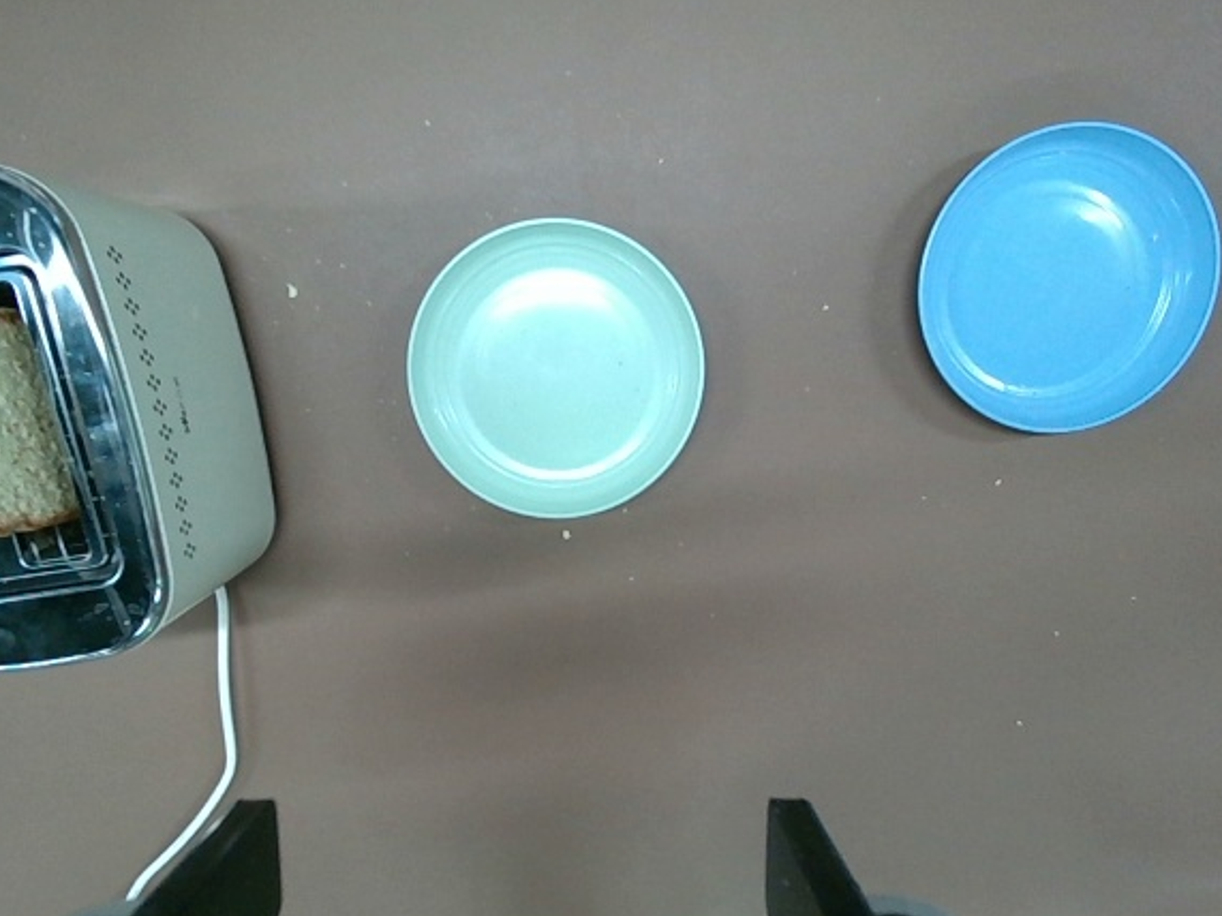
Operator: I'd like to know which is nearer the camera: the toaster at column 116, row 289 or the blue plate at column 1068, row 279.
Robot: The toaster, I think.
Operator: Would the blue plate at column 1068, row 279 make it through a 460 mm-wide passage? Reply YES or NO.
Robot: YES
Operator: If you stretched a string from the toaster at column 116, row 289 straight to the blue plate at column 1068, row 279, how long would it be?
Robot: About 583 mm, straight-line.
